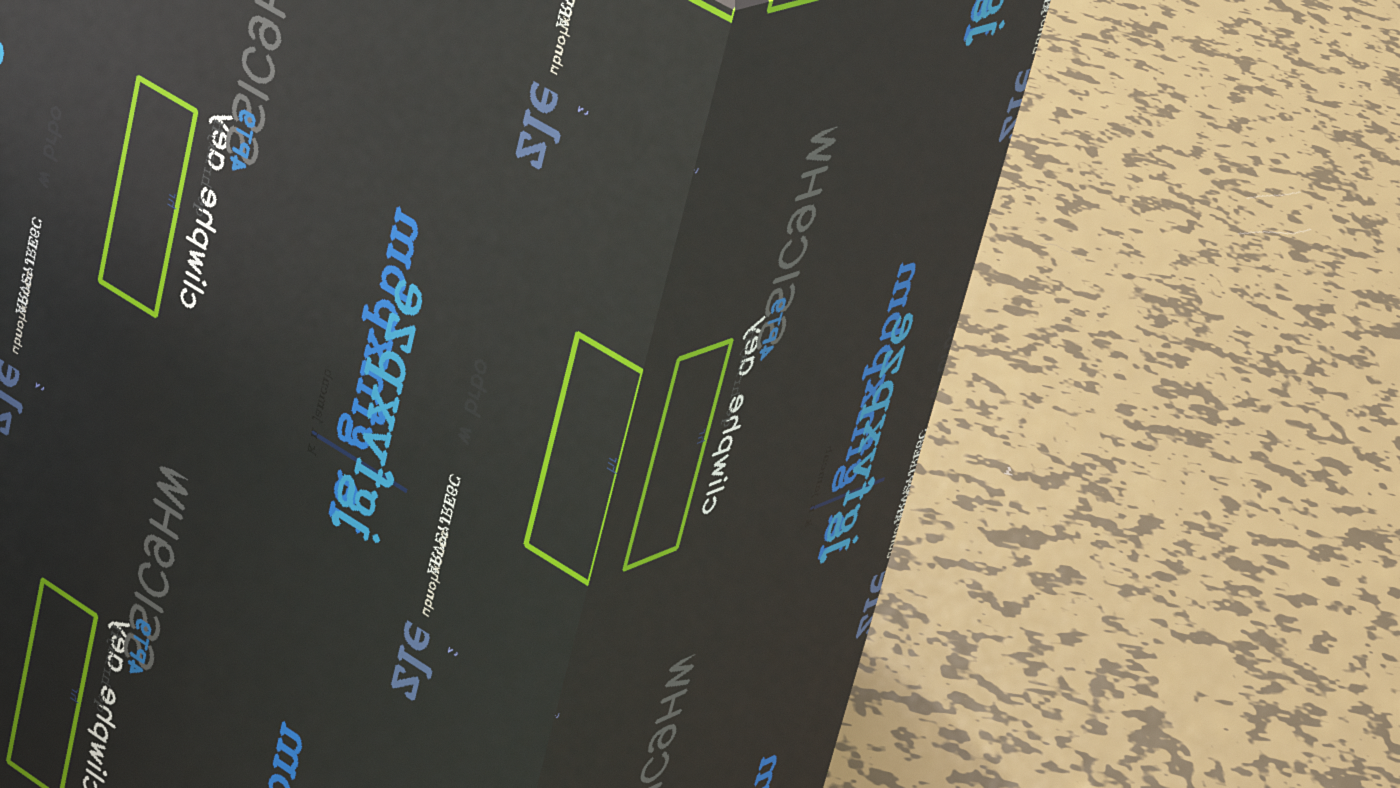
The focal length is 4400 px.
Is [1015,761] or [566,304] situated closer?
[566,304]

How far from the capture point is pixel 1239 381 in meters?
0.81

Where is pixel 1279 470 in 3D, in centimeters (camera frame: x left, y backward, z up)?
(-10.3, -77.9, -1.4)

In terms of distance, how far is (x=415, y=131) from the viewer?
468 mm

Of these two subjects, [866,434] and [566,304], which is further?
[866,434]

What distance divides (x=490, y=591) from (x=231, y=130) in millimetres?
59

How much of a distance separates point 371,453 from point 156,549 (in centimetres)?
3.8

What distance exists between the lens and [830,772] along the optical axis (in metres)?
0.65

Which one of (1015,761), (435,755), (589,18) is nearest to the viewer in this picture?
(589,18)

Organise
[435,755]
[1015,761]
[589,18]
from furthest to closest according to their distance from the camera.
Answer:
[1015,761] > [435,755] > [589,18]

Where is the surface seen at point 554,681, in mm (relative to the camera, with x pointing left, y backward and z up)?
(16, -473, -31)

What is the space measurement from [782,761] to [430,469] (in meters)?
0.07

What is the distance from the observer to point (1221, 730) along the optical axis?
69.0 cm

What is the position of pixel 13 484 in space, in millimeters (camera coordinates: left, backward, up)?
(81, -520, -11)

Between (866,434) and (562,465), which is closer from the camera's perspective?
(562,465)

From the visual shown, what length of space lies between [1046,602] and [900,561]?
0.03m

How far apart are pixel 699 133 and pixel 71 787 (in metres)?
0.13

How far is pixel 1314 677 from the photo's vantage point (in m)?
0.71

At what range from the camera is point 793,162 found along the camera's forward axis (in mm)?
460

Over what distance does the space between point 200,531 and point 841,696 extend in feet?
0.26

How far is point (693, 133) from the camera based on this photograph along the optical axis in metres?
0.44

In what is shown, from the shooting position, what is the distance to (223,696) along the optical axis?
19.91 inches

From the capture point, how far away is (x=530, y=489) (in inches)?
18.46
